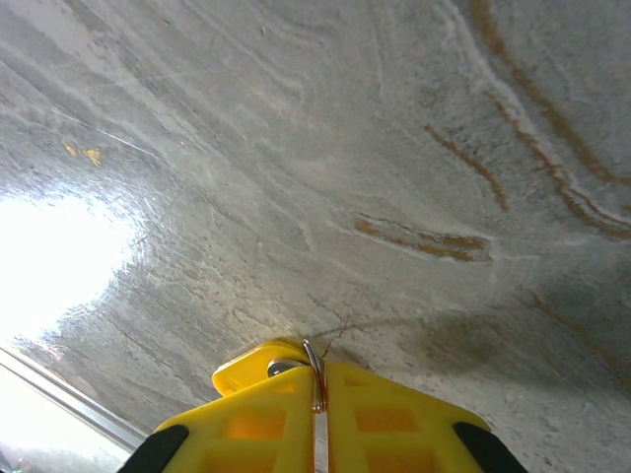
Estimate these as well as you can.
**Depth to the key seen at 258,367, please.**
Its depth is about 111 mm.

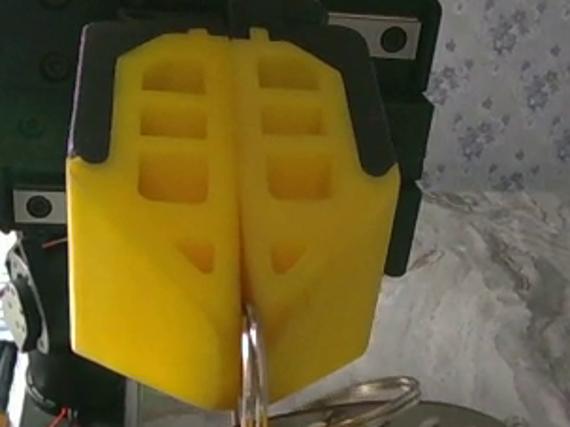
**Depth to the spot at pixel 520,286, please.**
Its depth is about 680 mm.

